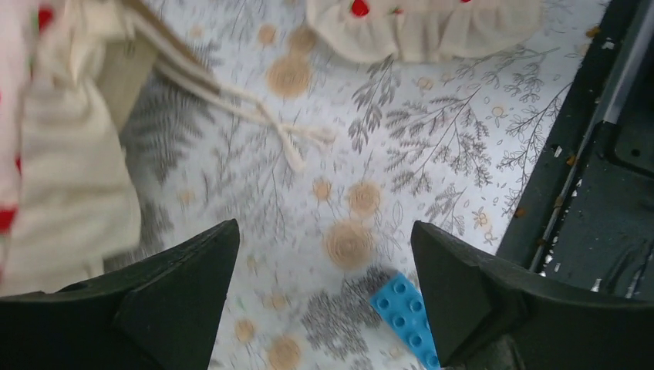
Which way should I slide the picture under the crop box to centre the ruffle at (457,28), right or left?
Answer:
left
If the gripper ignored the item closer to the image's bottom edge, which of the blue brick at (398,304) or the ruffle would it pick?
Answer:
the ruffle
From the camera's view, if the gripper moved a little rightward, would the space between it and the ruffle get smaller or larger?
Answer:
smaller
Seen from the wrist camera, if the gripper carried a box over to the blue brick at (398,304), which way would the gripper move, right or left?
Answer:
right
Scanning this photo from top to bottom, which do you reach first, the blue brick at (398,304) or the ruffle?
Answer:
the ruffle
